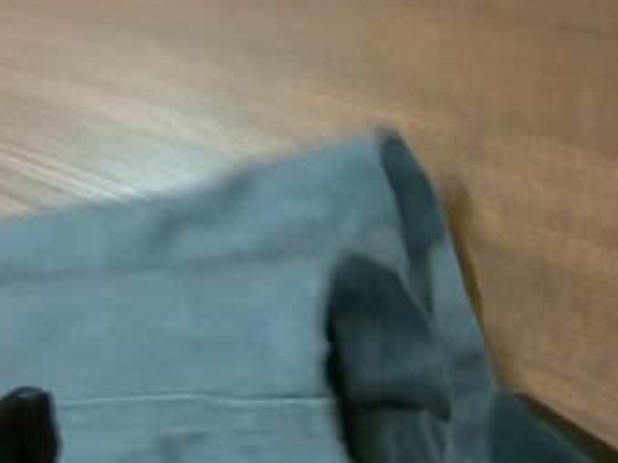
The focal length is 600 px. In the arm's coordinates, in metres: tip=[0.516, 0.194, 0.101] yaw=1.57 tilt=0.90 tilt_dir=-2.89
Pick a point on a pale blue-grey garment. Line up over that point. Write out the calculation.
Pale blue-grey garment: at (230, 315)
Where the gripper would land: (376, 449)
Error right in the image ≈ -0.051 m
Error up in the image ≈ 0.047 m
Image right, in the arm's axes = (cos(yaw), sin(yaw)) = (cos(1.57), sin(1.57)) = (0.001, 1.000)
Image up, in the arm's axes = (-sin(yaw), cos(yaw)) = (-1.000, 0.001)
Move = error right × image right + error up × image up = -0.051 × (0.001, 1.000) + 0.047 × (-1.000, 0.001) = (-0.047, -0.051) m
New position = tip + move = (0.516, 0.194) + (-0.047, -0.051) = (0.469, 0.143) m
Distance to move = √((-0.047)² + (-0.051)²) = 0.069 m
Lined up already (within 0.02 m)? 0.069 ≥ 0.02, so no
